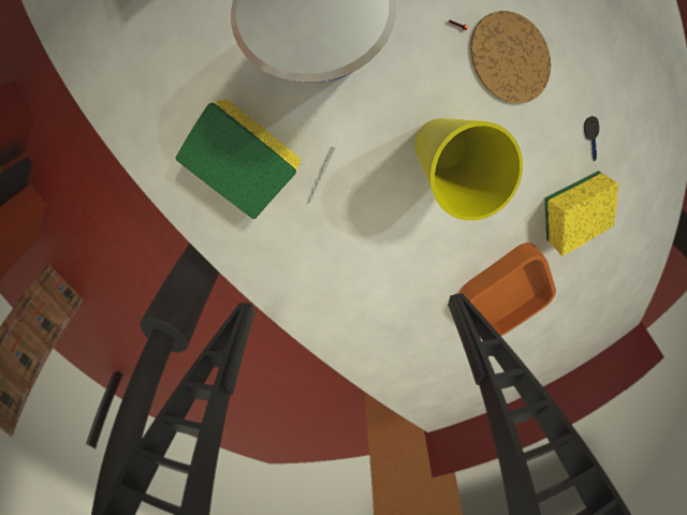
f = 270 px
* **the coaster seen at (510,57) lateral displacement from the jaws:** right 14.7 centimetres
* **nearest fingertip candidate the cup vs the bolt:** the cup
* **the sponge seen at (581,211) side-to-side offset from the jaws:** right 26.4 centimetres
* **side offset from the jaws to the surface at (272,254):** left 8.0 centimetres
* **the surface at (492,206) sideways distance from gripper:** right 10.8 centimetres
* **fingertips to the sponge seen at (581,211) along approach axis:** 13.2 centimetres
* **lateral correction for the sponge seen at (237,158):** left
